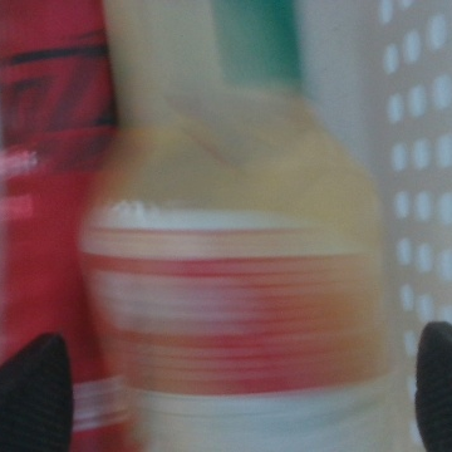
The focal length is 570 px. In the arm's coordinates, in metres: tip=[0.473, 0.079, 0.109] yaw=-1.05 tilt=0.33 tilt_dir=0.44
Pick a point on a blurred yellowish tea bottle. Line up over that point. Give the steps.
Blurred yellowish tea bottle: at (236, 289)
Going straight down, the gripper lands at: (237, 316)
Gap right in the image: about 0.001 m
Gap up in the image: about 0.008 m
Image right, in the arm's axes = (cos(yaw), sin(yaw)) = (cos(-1.05), sin(-1.05)) = (0.498, -0.867)
Image up, in the arm's axes = (-sin(yaw), cos(yaw)) = (0.867, 0.498)
Move = gap right * image right + gap up * image up = 0.001 * (0.498, -0.867) + 0.008 * (0.867, 0.498) = (0.007, 0.003) m
New position = tip + move = (0.473, 0.079) + (0.007, 0.003) = (0.480, 0.082) m
Length of the move = sqrt(0.007^2 + 0.003^2) = 0.008 m
Lined up before moving (within 0.02 m)? 0.008 < 0.02, so yes
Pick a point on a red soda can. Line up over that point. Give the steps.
Red soda can: at (43, 176)
Going straight down, the gripper lands at: (237, 316)
Gap right in the image: about -0.052 m
Gap up in the image: about 0.044 m
Image right, in the arm's axes = (cos(yaw), sin(yaw)) = (cos(-1.05), sin(-1.05)) = (0.498, -0.867)
Image up, in the arm's axes = (-sin(yaw), cos(yaw)) = (0.867, 0.498)
Move = gap right * image right + gap up * image up = -0.052 * (0.498, -0.867) + 0.044 * (0.867, 0.498) = (0.012, 0.067) m
New position = tip + move = (0.473, 0.079) + (0.012, 0.067) = (0.485, 0.146) m
Length of the move = sqrt(0.012^2 + 0.067^2) = 0.068 m
Lined up before moving (within 0.02 m)? 0.068 >= 0.02, so no
